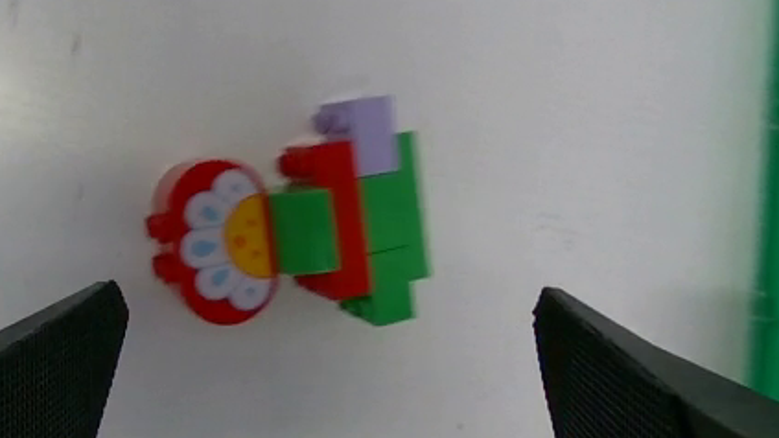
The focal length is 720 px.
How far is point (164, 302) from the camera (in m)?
0.29
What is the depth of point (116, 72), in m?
0.28
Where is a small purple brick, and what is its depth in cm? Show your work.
Position in the image: (363, 120)
Edge pixels: (351, 99), (361, 176)
Size in pixels = √((361 - 351)² + (176 - 99)²) = 78 px
Real size ≈ 3.1 cm
Depth = focal length × real size / size in pixels = 720 × 3.1 / 78 = 28.6 cm
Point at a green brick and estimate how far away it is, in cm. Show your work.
Position in the image: (302, 208)
Edge pixels: (299, 187), (309, 273)
Size in pixels = √((309 - 299)² + (273 - 187)²) = 87 px
Real size ≈ 3.3 cm
Depth = focal length × real size / size in pixels = 720 × 3.3 / 87 = 27.3 cm
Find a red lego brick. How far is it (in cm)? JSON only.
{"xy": [323, 166], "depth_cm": 28.8}
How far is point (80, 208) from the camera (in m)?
0.28
